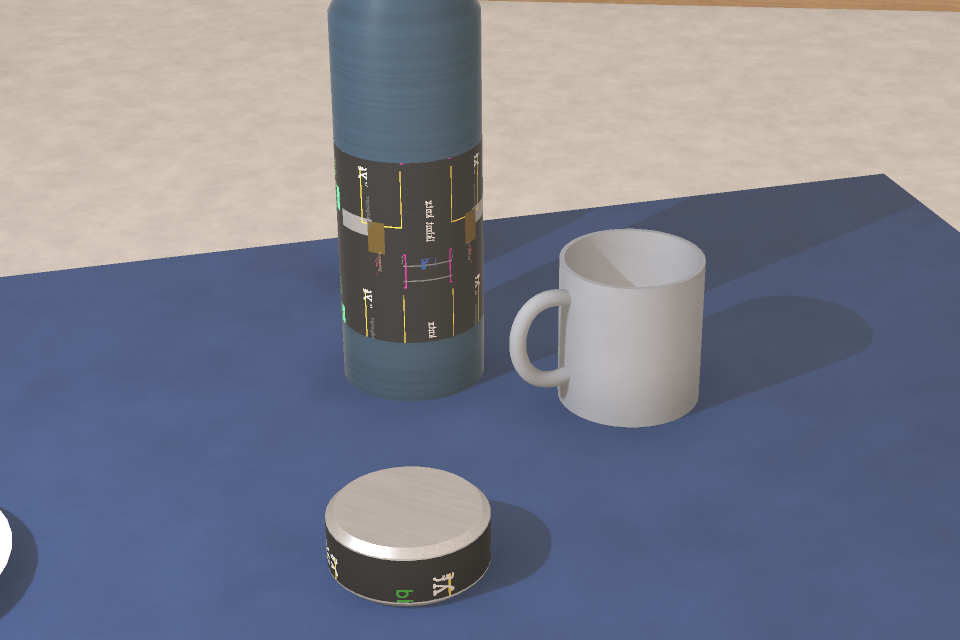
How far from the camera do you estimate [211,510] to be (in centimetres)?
96.6

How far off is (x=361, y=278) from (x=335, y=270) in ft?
0.65

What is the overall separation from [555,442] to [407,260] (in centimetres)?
13.7

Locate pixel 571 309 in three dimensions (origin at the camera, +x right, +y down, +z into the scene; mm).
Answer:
(53, -6, 1031)

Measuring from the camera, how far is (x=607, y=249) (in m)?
1.08

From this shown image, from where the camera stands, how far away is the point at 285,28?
12.848ft

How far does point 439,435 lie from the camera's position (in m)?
1.04

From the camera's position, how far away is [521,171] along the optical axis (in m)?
3.14

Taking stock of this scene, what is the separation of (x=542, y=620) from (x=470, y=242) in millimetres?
264

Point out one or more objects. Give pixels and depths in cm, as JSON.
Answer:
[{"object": "mug", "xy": [621, 329], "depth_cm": 101.5}]

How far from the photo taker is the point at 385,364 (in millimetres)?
1065

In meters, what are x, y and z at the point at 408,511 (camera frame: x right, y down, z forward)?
(-0.036, 0.098, 0.899)

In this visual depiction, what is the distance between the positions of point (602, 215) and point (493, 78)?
7.578 ft

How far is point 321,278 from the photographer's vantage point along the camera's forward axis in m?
1.23

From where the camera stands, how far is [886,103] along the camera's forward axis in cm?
344.4

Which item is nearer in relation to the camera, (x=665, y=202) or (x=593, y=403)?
(x=593, y=403)

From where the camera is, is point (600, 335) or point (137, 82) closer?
point (600, 335)

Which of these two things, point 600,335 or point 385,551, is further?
point 600,335
